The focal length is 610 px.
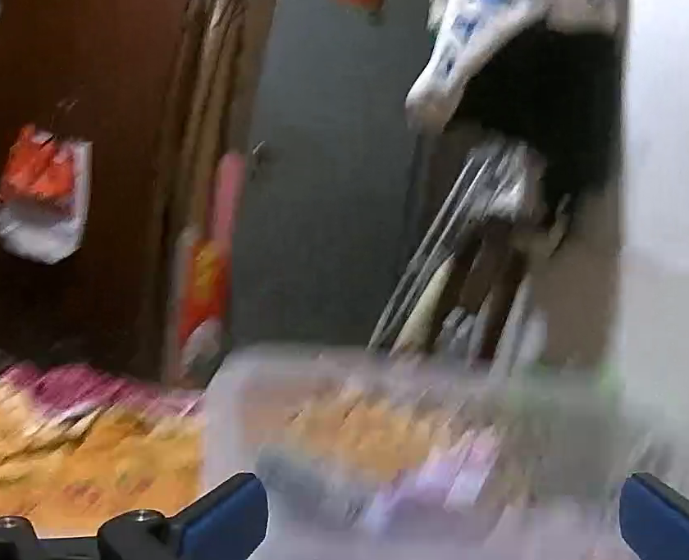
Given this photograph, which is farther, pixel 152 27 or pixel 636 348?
pixel 152 27

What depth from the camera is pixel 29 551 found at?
8.0 cm

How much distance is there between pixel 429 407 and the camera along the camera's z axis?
0.39m

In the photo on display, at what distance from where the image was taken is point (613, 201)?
4.143 feet

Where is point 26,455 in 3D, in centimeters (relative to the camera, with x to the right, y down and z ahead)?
(-56.2, 28.2, 92.8)

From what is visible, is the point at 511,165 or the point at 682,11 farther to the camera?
the point at 511,165

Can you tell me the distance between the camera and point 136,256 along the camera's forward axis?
2.25 meters

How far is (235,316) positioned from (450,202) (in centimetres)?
117.9

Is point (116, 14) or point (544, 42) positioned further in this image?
point (116, 14)

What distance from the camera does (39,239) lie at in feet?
6.89

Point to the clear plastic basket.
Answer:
(408,416)

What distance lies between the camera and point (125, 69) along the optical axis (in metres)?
2.11

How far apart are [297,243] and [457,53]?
5.449 feet

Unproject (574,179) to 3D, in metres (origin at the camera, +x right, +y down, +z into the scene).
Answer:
(0.506, -0.232, 1.289)

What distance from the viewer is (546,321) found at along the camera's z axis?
148.9 centimetres

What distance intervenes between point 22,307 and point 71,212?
42.9cm

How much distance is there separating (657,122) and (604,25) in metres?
0.30

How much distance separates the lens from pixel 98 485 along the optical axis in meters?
0.86
